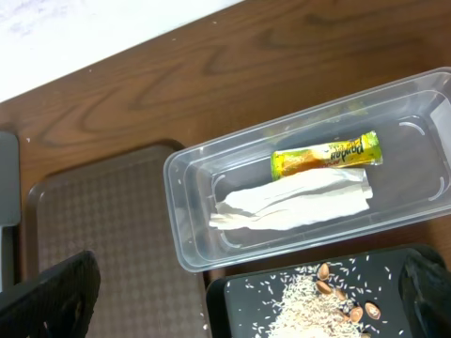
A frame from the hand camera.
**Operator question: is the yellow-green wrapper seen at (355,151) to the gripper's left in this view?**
Nope.

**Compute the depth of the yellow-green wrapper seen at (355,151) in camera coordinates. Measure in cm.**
36.3

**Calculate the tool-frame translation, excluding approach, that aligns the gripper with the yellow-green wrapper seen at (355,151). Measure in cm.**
right: 13.0 and down: 6.2

